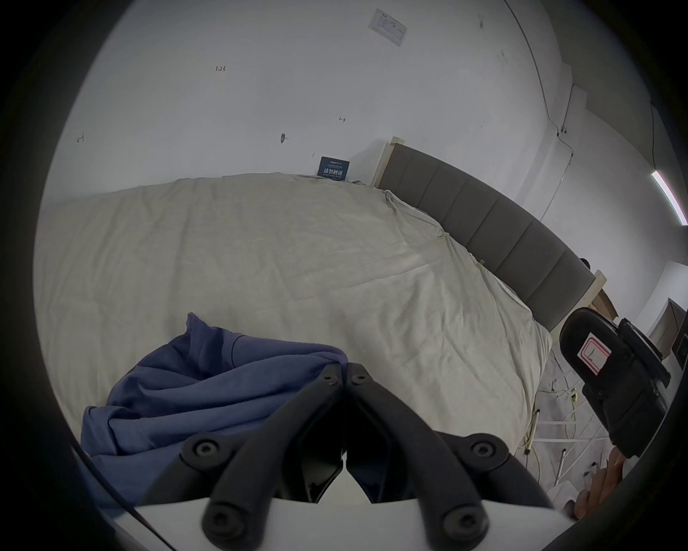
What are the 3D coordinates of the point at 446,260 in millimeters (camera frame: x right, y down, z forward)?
(341, -54, 625)

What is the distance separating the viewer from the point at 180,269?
28.2 cm

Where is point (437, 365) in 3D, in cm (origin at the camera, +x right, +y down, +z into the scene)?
(16.6, 15.9, 31.7)

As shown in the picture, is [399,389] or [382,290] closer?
[399,389]

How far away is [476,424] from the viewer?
0.784 feet

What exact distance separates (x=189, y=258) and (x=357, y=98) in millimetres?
1022

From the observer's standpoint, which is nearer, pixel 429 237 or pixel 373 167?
pixel 429 237

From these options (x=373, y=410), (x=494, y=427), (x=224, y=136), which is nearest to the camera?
(x=373, y=410)

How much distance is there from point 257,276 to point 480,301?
0.58 meters

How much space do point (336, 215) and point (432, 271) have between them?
0.33 m

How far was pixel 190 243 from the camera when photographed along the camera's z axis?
335 millimetres

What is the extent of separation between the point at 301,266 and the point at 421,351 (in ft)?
0.90

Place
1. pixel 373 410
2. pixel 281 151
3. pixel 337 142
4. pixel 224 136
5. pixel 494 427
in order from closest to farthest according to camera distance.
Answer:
pixel 373 410
pixel 494 427
pixel 224 136
pixel 281 151
pixel 337 142

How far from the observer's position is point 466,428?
0.758ft

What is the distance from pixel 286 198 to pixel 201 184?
0.33 meters

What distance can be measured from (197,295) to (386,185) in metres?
1.05

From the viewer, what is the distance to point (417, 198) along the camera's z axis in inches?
35.14

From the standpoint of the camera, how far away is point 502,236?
604 millimetres

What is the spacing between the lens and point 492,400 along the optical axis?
282 mm

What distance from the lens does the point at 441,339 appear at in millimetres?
368

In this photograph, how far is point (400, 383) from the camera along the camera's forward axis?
27.1 cm

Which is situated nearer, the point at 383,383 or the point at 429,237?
the point at 383,383

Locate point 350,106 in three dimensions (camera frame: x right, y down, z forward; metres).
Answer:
(0.032, -0.842, 0.777)
